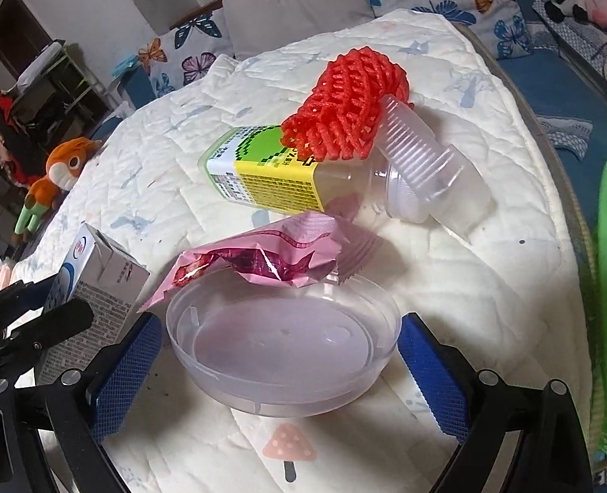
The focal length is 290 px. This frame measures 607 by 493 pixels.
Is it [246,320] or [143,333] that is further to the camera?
[246,320]

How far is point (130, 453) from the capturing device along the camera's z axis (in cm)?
13.8

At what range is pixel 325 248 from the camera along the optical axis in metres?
0.121

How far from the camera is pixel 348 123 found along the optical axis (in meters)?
0.129

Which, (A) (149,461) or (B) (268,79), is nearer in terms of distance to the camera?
(A) (149,461)

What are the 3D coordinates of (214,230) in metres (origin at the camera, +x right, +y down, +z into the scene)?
(-0.071, -0.013, 0.224)

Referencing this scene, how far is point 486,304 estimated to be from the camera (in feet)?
0.396

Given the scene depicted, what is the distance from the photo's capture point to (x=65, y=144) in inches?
18.59

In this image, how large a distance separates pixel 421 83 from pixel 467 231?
0.170 meters

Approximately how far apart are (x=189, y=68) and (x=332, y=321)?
4.218ft

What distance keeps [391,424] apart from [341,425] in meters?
0.023

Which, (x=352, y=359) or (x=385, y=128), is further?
(x=385, y=128)

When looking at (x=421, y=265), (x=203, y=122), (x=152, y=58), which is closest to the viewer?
(x=421, y=265)

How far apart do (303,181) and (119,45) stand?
6.127 feet

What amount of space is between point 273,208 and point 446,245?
0.366 ft

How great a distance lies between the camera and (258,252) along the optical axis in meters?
0.120

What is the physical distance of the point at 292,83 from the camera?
322 millimetres

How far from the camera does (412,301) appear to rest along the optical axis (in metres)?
0.138

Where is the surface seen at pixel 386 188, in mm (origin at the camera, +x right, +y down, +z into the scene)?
(40, -27, 136)

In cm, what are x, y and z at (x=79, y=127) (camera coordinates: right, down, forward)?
(-162.0, -86.2, 153.3)

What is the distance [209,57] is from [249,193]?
1144 mm

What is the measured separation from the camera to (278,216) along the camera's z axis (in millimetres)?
202

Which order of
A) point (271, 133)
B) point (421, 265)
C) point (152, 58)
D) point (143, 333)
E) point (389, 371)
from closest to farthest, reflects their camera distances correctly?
point (143, 333), point (389, 371), point (421, 265), point (271, 133), point (152, 58)
